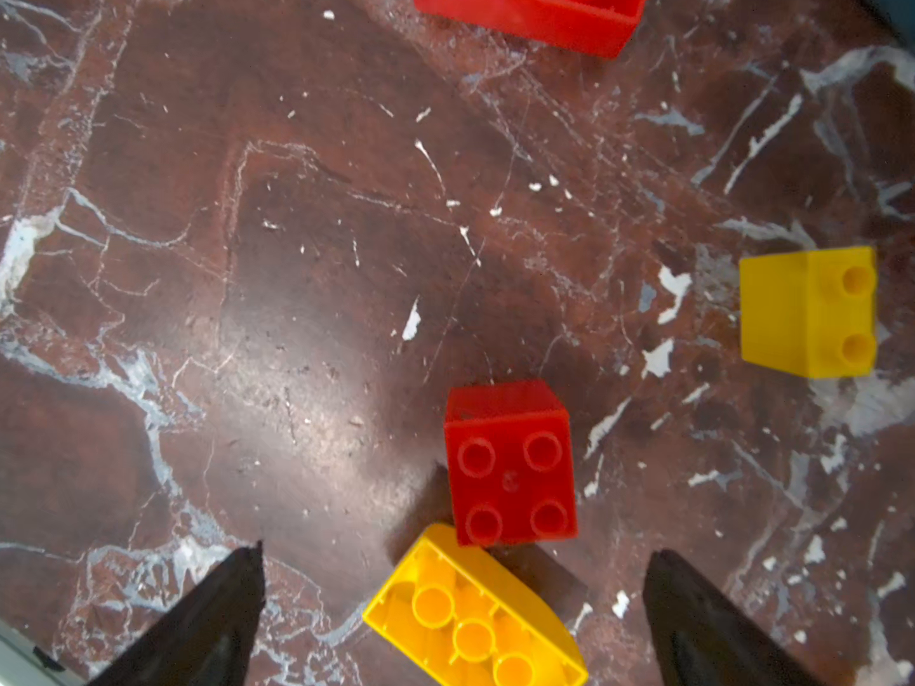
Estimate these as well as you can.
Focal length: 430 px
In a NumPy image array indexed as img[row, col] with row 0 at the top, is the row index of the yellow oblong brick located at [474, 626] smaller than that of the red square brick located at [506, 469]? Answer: no
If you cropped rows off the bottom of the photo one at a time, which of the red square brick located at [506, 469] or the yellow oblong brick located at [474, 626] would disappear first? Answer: the yellow oblong brick
